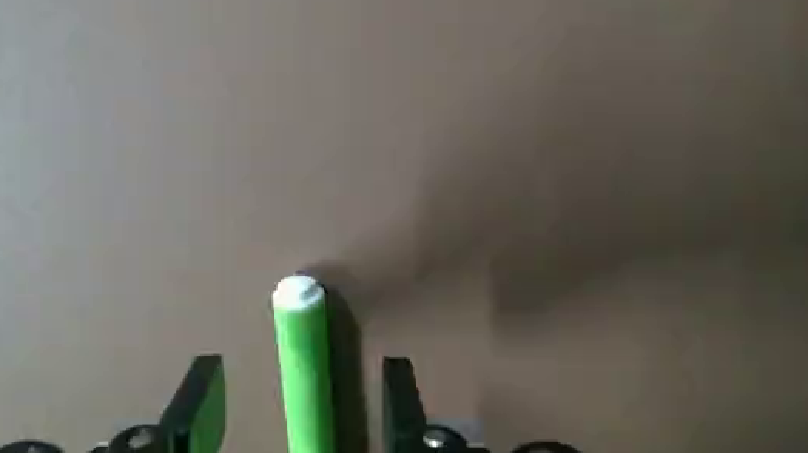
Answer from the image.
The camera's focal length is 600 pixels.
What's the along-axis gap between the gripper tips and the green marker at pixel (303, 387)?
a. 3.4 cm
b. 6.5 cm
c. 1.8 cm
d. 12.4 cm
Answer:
c.
